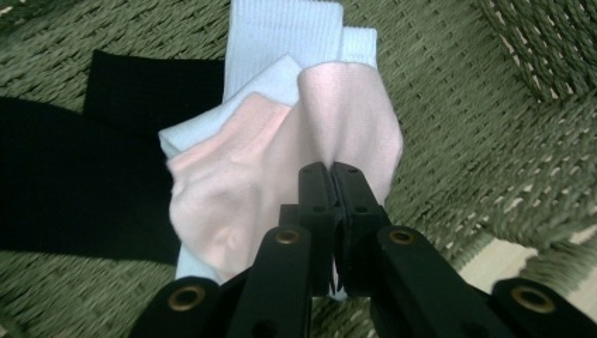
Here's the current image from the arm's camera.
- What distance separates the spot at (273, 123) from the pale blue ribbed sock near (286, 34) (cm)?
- 6 cm
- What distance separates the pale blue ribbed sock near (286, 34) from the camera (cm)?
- 19 cm
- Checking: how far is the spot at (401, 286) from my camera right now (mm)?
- 59 mm
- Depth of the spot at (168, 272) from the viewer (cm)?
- 18 cm
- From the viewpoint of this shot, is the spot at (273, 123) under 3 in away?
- no
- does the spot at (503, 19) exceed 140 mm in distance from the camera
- yes
